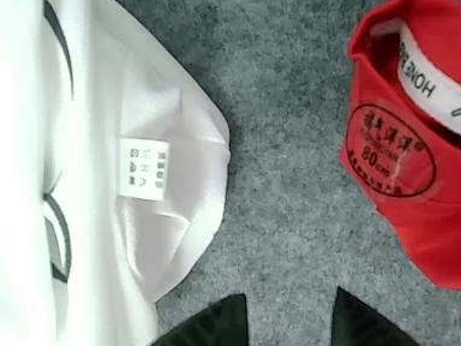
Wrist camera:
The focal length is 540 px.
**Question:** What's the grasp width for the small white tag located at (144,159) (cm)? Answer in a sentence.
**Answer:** The real width of the small white tag located at (144,159) is roughly 1.0 cm.

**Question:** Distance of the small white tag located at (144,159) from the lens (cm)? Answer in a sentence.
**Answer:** From the viewpoint of this photo, the small white tag located at (144,159) is 12.2 cm away.

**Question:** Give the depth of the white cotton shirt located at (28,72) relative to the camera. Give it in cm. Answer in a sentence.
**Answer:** The distance between the lens and the white cotton shirt located at (28,72) is 12.1 cm.

